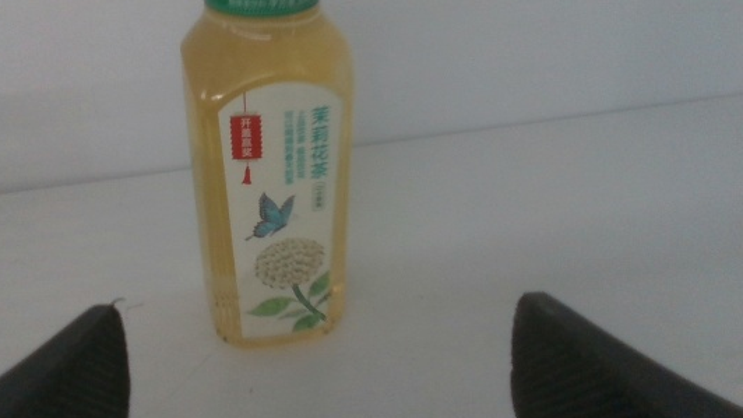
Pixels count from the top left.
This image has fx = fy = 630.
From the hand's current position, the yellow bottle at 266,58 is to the left.
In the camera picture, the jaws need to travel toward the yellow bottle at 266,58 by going up.
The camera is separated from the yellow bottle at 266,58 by 20.6 cm.
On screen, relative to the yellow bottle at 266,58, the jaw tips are lower.
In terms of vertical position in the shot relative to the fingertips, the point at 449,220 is further up.
